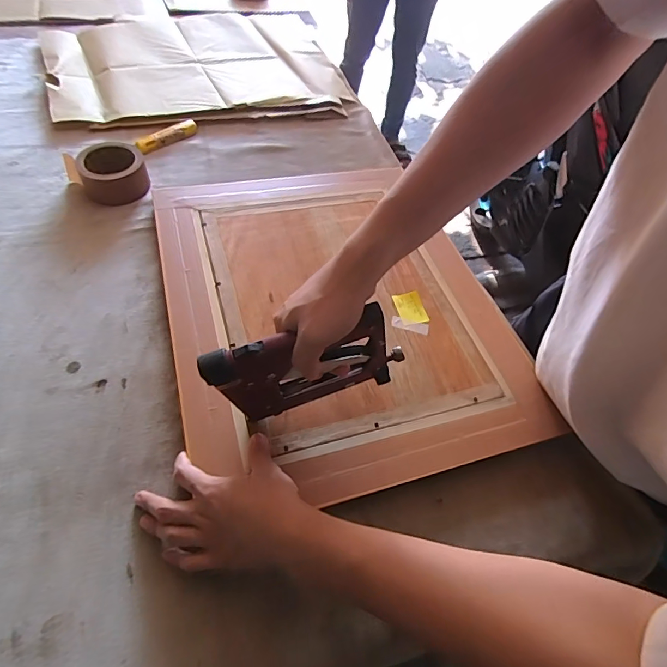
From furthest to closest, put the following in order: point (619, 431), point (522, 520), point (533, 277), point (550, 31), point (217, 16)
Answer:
point (533, 277) > point (217, 16) > point (522, 520) > point (619, 431) > point (550, 31)

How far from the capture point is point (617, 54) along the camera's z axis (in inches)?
11.91

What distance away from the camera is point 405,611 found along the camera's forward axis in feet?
0.961

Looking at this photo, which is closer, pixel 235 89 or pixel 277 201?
pixel 277 201

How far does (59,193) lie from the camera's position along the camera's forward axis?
67.8 centimetres

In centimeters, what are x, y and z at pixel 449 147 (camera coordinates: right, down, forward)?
(8.8, -14.1, 33.0)

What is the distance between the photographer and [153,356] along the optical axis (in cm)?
52.7

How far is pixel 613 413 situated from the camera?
38.7 centimetres

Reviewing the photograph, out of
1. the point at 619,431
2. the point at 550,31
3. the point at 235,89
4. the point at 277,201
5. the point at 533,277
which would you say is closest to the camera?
the point at 550,31

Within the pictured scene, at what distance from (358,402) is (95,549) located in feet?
0.961

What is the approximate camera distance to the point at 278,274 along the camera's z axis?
60.3 cm

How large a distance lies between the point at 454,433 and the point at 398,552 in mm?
201

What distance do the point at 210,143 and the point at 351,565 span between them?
0.748m

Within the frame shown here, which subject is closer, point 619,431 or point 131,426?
point 619,431

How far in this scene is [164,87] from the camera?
869 millimetres

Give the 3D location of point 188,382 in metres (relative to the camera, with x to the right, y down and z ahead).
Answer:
(-0.161, 0.054, 0.484)

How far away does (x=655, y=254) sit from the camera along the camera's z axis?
0.839ft

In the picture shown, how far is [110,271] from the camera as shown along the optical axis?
59.4 centimetres

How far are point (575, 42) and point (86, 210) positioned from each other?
652mm

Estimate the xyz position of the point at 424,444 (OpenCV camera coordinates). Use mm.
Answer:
(100, 122, 478)

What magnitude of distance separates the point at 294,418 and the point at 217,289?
211 millimetres

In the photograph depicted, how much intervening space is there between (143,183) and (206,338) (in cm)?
32.3

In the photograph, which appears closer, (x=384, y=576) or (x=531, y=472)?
(x=384, y=576)
